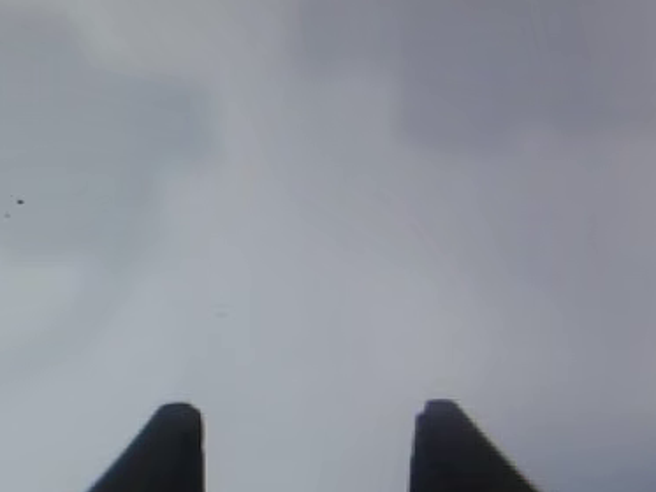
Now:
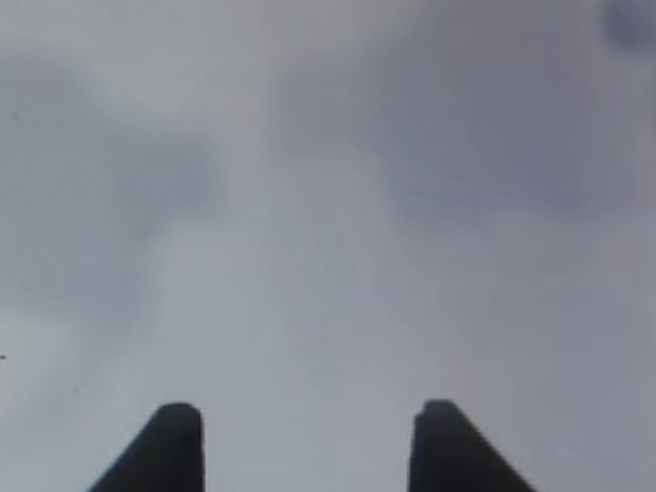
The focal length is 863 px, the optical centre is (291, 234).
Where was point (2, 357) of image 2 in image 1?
[18, 207]
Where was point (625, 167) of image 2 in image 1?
[636, 4]
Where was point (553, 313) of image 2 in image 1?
[562, 156]
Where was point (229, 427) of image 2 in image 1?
[242, 274]
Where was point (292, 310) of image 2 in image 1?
[301, 157]
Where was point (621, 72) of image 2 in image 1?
out of view
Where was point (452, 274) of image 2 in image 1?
[461, 119]
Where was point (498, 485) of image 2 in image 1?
on the gripper
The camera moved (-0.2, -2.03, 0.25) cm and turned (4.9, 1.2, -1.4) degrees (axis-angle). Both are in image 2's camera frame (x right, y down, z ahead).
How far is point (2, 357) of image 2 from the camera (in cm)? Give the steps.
In image 1: (18, 207)
Lens distortion: small
With the camera's turn undone = (18, 207) rotated by (-4.9, -1.2, 1.4) degrees = (-2, 274)
Disparity in y = 274 - 357 = -83 px
Pixels from centre = 274 - 234 = 40 px
Depth = (focal length * move down - pixels from centre * move ahead) / disparity = (863 * (-2.03) - 40 * 0.25) / (-83) = (-1751.89 - 10) / (-83) = -1761.89 / (-83) = 21.2 cm
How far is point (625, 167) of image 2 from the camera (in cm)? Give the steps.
In image 1: (636, 4)
Lens distortion: small
With the camera's turn undone = (636, 4) rotated by (-4.9, -1.2, 1.4) degrees = (614, 91)
Disparity in y = 91 - 167 = -76 px
Pixels from centre = 91 - 234 = -143 px
Depth = (focal length * move down - pixels from centre * move ahead) / disparity = (863 * (-2.03) - (-143) * 0.25) / (-76) = (-1751.89 - (-35.75)) / (-76) = -1716.14 / (-76) = 22.6 cm
